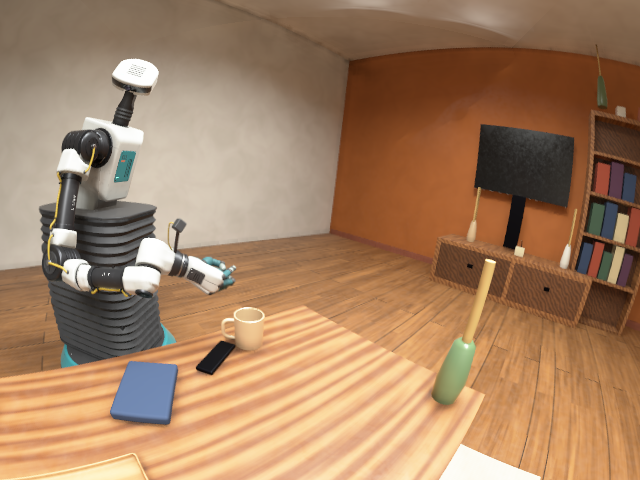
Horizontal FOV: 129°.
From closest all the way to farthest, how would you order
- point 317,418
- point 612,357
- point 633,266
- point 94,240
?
point 317,418 → point 94,240 → point 612,357 → point 633,266

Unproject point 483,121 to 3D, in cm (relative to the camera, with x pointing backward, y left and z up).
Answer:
(-287.0, -199.8, 144.8)

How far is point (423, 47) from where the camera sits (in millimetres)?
3141

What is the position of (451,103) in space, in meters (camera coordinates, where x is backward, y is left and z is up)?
(-3.116, -1.700, 1.765)

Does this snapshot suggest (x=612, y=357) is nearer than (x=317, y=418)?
No

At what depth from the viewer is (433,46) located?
3037 millimetres

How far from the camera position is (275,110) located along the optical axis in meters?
3.424

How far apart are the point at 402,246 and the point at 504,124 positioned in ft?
7.033

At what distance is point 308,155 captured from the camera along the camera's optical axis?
403.8 centimetres

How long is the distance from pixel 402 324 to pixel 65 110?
3.451 m

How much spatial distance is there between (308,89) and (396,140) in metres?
1.462

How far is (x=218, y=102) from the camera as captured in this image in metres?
2.842

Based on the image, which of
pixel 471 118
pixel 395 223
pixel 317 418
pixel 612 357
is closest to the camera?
pixel 317 418

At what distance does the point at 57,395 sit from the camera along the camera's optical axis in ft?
1.198

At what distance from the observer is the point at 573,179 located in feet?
7.230

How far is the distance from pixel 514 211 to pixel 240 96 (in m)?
3.376

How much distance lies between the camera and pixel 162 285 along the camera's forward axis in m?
2.017

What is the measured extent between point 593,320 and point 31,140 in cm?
574.0

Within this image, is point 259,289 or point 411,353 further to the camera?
point 259,289

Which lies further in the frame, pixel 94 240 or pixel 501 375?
pixel 501 375

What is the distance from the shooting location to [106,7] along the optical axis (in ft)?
5.072

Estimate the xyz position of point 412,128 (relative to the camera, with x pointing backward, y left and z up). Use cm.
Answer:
(-355.8, -126.9, 152.9)

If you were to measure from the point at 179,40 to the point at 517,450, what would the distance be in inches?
162.10
